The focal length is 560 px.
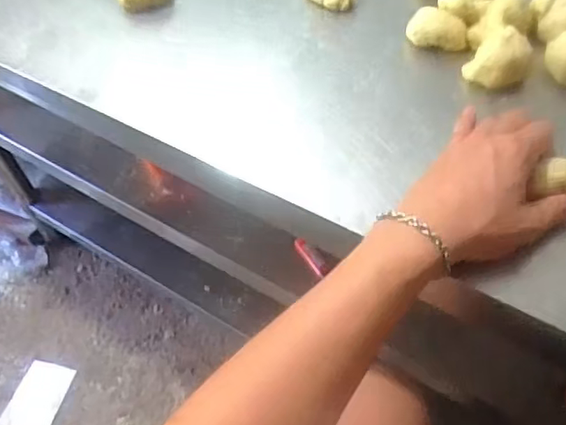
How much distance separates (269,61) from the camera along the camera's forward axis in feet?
1.842

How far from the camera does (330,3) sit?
602 mm

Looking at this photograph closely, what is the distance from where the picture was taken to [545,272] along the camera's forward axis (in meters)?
0.413

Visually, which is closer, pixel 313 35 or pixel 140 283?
pixel 313 35

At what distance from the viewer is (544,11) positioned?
0.547 metres

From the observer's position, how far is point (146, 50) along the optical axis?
1.908 ft

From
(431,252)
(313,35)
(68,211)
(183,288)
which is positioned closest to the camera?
(431,252)

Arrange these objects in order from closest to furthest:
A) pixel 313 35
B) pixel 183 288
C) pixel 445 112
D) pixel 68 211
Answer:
1. pixel 445 112
2. pixel 313 35
3. pixel 183 288
4. pixel 68 211

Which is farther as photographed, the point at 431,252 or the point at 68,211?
the point at 68,211

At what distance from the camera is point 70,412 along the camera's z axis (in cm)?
113.6

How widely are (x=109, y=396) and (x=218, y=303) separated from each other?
0.317 m

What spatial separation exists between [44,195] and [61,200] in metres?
0.040

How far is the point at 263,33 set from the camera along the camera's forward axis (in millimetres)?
583

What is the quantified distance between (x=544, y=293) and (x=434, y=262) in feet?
0.336

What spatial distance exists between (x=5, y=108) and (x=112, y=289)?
46.9cm

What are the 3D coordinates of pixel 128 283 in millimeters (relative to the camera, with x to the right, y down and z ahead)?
(-365, 168, 1313)

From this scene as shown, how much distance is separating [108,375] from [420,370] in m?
0.726

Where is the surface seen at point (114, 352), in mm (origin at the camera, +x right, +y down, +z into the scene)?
(-368, 305, 1213)

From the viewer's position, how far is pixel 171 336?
48.71 inches

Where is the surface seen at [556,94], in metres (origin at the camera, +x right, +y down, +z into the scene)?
(0.250, -0.107, 0.512)

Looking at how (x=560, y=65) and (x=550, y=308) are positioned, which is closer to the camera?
(x=550, y=308)

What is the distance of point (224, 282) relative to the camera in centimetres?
108.4

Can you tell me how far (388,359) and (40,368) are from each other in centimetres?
80.4
